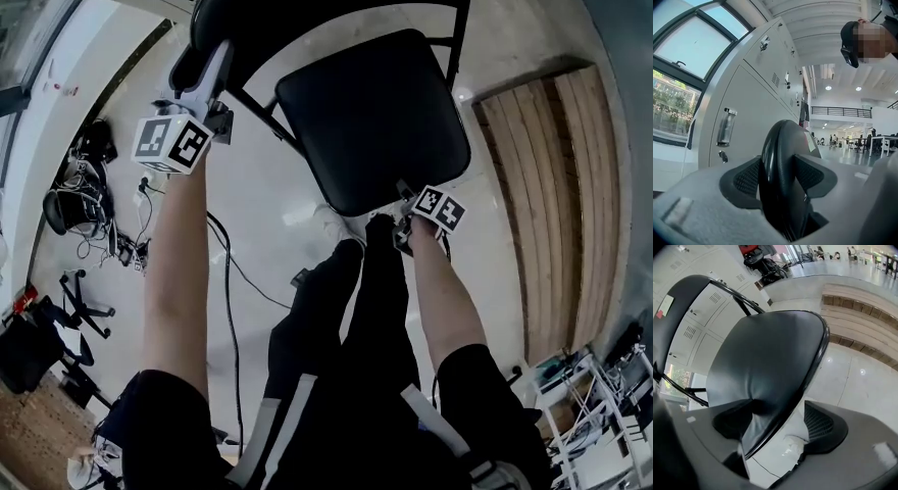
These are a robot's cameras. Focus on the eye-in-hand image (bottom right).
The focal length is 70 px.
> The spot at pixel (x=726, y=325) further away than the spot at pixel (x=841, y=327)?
yes
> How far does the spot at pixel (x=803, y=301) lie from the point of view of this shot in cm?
67.7 centimeters
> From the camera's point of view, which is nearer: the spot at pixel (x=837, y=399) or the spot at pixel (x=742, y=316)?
the spot at pixel (x=837, y=399)
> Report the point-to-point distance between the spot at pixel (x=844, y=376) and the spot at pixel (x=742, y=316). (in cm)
89.1 centimeters
